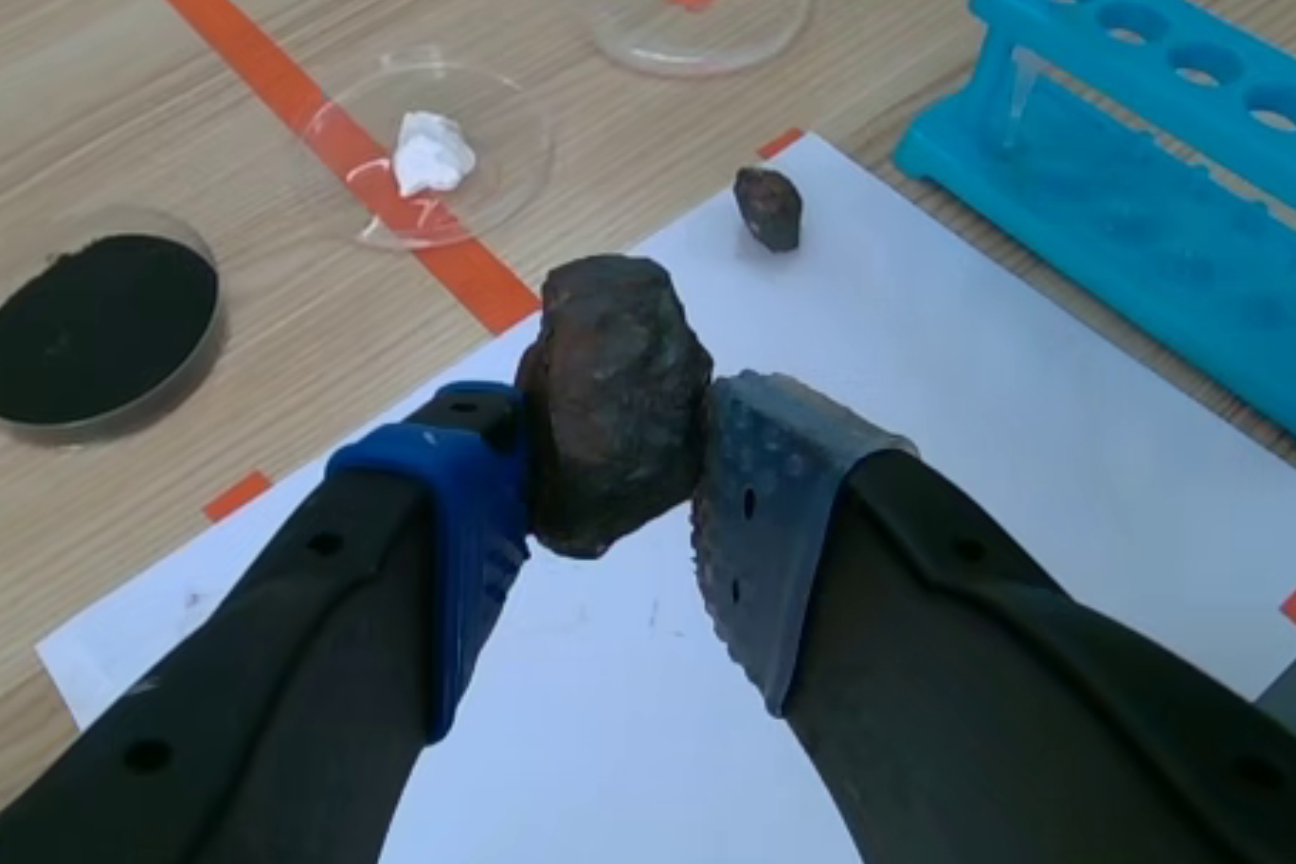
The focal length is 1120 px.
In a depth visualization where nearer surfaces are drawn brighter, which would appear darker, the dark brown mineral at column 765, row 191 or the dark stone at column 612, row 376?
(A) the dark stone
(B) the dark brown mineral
(B)
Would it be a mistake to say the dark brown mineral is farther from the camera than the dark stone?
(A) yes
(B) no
(B)
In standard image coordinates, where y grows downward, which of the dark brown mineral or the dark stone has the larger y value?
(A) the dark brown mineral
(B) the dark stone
(B)
